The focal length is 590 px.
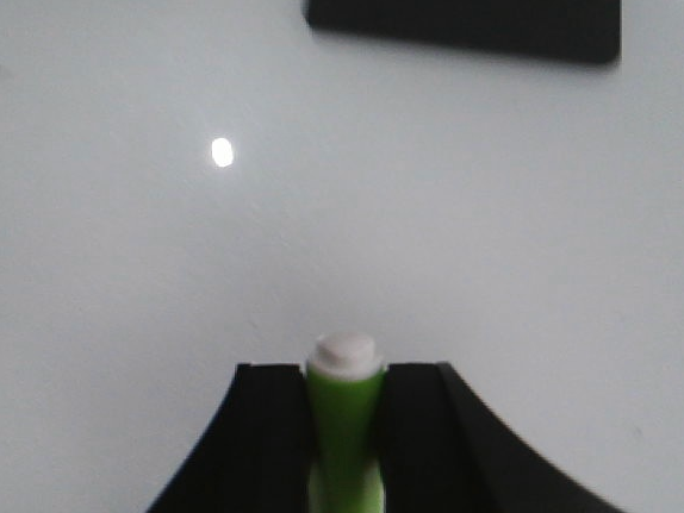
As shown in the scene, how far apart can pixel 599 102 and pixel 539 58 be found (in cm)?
3.8

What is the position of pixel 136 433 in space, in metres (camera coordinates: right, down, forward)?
(-0.086, 0.074, 0.247)

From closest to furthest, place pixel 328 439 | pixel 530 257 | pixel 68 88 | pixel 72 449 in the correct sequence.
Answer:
pixel 328 439, pixel 72 449, pixel 530 257, pixel 68 88

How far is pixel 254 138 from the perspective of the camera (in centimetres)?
28.9

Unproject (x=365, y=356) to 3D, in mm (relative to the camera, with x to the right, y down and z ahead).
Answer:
(4, 18, 105)

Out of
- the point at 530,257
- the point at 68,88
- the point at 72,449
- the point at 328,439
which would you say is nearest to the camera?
the point at 328,439

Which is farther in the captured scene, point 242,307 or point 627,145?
point 627,145

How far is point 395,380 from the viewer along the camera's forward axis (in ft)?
0.358

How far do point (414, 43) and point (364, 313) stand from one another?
144 millimetres

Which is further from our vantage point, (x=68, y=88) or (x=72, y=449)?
(x=68, y=88)

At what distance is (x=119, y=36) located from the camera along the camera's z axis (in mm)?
303

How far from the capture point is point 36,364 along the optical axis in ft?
0.837

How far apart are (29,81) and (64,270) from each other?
0.104m

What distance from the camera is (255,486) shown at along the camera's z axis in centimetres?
8.1

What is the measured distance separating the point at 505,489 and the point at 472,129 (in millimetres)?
236

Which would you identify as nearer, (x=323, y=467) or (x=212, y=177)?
(x=323, y=467)

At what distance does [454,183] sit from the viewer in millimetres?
282

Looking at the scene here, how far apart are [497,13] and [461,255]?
0.435 feet

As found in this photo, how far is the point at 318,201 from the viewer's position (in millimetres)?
279

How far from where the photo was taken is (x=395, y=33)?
11.98 inches

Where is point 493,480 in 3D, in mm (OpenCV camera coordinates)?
(20, 30, 80)

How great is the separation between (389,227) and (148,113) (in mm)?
133

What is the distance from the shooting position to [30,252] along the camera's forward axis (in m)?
0.270
